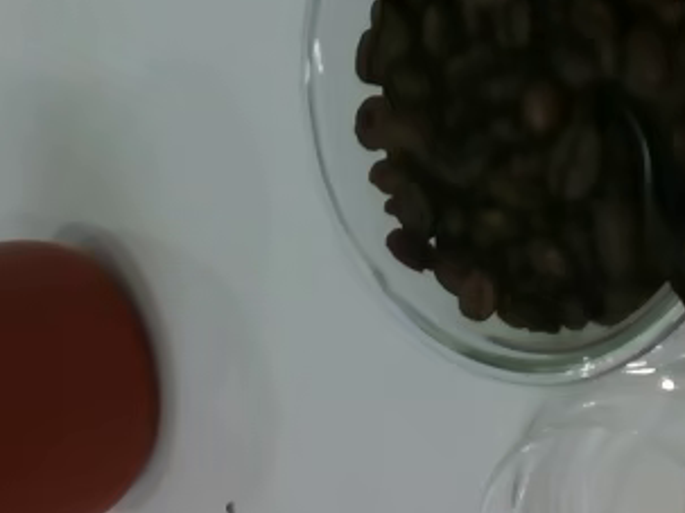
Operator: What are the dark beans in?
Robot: A clear glass bowl
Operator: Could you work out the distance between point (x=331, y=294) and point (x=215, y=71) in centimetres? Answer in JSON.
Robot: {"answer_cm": 7.3}
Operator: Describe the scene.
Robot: A clear, round container of dark brown beans, which look like coffee beans, sits at the upper right on a white surface. Part of a red, rounded object shows at the left edge, and another clear, transparent object is at the lower right. The picture is dim and a little blurry.
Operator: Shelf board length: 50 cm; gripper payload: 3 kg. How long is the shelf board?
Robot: The shelf board is 50 cm long.
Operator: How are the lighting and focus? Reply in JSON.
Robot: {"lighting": "dim", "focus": "soft"}
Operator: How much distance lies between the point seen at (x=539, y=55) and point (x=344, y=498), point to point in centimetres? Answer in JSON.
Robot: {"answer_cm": 18.1}
